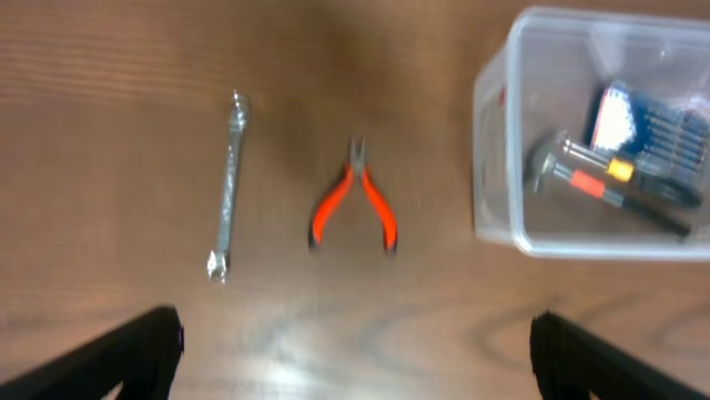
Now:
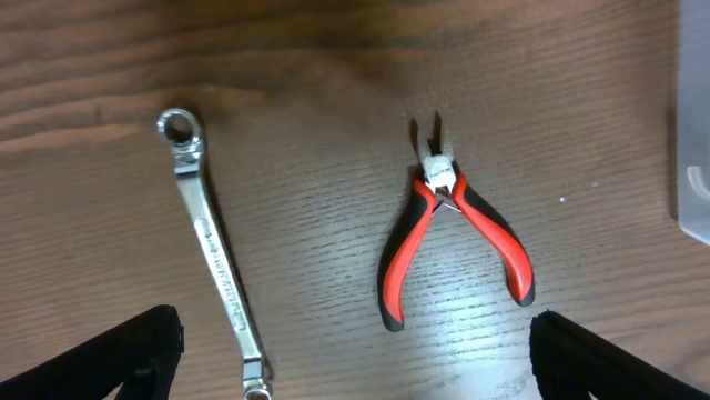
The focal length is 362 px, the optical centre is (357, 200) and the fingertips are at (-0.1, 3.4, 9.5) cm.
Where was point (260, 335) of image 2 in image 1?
[231, 237]
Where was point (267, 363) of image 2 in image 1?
[229, 256]
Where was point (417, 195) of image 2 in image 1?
[344, 171]
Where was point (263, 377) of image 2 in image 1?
[224, 262]
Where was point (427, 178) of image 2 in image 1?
[351, 161]
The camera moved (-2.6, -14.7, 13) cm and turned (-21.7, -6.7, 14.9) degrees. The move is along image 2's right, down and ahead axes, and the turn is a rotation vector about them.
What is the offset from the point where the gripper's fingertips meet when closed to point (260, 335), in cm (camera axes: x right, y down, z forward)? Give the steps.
Match in image 1: (231, 237)
Lens distortion: small
With the camera's turn undone = (231, 237) rotated by (21.7, 6.7, -14.9) degrees = (271, 126)
Shift in y = 126 - 335 = -209 px
Pixels from centre = 126 - 200 = -74 px
Depth = (focal length × move down - pixels from centre × move ahead) / shift = (362 × (-14.7) - (-74) × 13) / (-209) = (-5321.4 - (-962)) / (-209) = -4359.4 / (-209) = 20.9 cm
Right of the camera = (x - centre x) × depth / focal length = (260 - 357) × 20.9 / 362 = -5.6 cm
Down from the camera = (y - centre y) × depth / focal length = (335 - 200) × 20.9 / 362 = 7.8 cm
From the fingertips = (right, down, depth) - fingertips = (-5.6, 7.8, 20.9) - (-0.1, 3.4, 9.5) = (-5.5, 4.4, 11.4) cm
If I closed now, would that point be between the fingertips? no
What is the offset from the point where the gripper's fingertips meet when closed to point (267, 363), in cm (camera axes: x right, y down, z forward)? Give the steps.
Match in image 1: (229, 256)
Lens distortion: small
With the camera's turn undone = (229, 256) rotated by (21.7, 6.7, -14.9) degrees = (275, 144)
Shift in y = 144 - 363 = -219 px
Pixels from centre = 144 - 200 = -56 px
Depth = (focal length × move down - pixels from centre × move ahead) / shift = (362 × (-14.7) - (-56) × 13) / (-219) = (-5321.4 - (-728)) / (-219) = -4593.4 / (-219) = 21.0 cm
Right of the camera = (x - centre x) × depth / focal length = (267 - 357) × 21.0 / 362 = -5.2 cm
Down from the camera = (y - centre y) × depth / focal length = (363 - 200) × 21.0 / 362 = 9.5 cm
From the fingertips = (right, down, depth) - fingertips = (-5.2, 9.5, 21.0) - (-0.1, 3.4, 9.5) = (-5.1, 6.1, 11.5) cm
If I closed now, would that point be between the fingertips? no
